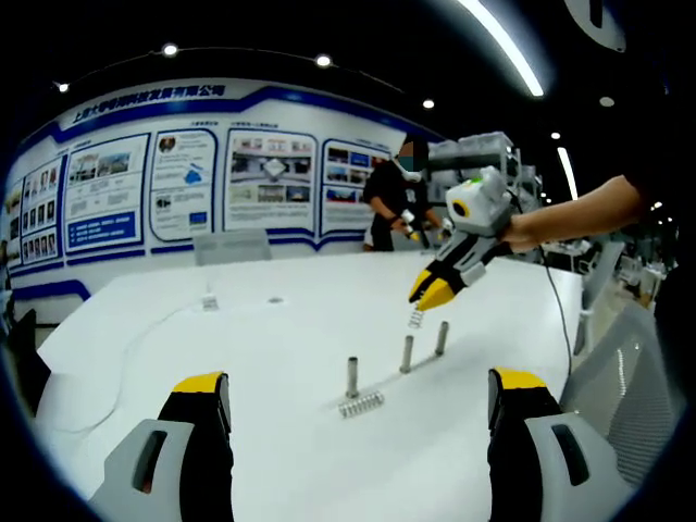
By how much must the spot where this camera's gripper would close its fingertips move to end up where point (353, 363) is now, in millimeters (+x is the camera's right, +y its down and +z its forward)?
(-5, 50, 126)

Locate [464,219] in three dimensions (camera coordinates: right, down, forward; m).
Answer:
(0.143, -0.061, 0.271)

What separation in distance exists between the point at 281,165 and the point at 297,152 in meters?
0.228

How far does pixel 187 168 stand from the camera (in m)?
1.565

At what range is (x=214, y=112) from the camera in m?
1.553

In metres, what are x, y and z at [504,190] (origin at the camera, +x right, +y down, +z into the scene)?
(0.180, -0.091, 0.225)

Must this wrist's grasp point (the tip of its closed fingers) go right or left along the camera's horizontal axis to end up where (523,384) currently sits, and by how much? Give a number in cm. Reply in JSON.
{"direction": "right", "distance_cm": 7.1}

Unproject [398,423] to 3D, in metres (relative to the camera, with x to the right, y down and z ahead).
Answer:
(0.048, 0.174, 0.208)

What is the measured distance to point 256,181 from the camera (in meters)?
1.977

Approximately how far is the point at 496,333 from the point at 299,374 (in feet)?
1.268

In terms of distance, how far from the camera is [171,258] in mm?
1655

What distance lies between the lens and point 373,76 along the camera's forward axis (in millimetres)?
2185

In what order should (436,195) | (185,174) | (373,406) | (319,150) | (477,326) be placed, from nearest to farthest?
(373,406)
(477,326)
(185,174)
(319,150)
(436,195)

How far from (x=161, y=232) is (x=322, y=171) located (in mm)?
1775

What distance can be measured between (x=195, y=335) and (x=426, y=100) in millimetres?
3305

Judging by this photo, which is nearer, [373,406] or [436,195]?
[373,406]

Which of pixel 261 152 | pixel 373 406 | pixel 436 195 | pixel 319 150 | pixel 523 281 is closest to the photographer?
pixel 373 406

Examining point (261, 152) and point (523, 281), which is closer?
point (523, 281)

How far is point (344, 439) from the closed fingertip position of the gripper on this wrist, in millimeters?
138

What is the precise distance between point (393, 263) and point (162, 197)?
206.8 cm

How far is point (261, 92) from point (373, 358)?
259.8cm

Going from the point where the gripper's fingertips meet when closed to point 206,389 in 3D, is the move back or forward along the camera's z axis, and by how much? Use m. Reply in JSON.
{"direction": "back", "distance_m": 0.045}

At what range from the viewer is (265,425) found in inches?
7.54

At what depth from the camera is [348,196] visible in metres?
2.566

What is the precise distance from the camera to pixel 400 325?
457 millimetres

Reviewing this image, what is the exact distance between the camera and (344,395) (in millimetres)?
256
